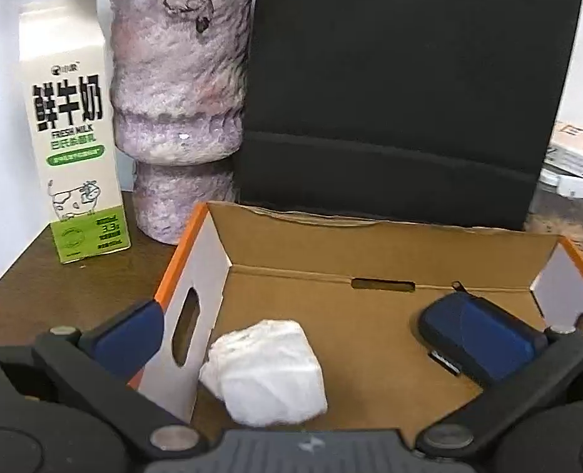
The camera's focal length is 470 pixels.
Now determine: the surface at (430, 297) or the surface at (220, 22), which is farther from the camera? Format: JSON
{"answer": "surface at (430, 297)"}

What's the camera's distance to the surface at (87, 114) (mm)? Format: JSON
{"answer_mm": 347}

farther from camera: the surface at (287, 245) than the surface at (216, 384)? Format: JSON
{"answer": true}

The surface at (363, 353) is how far from the camera (mm)? Format: JSON
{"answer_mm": 351}

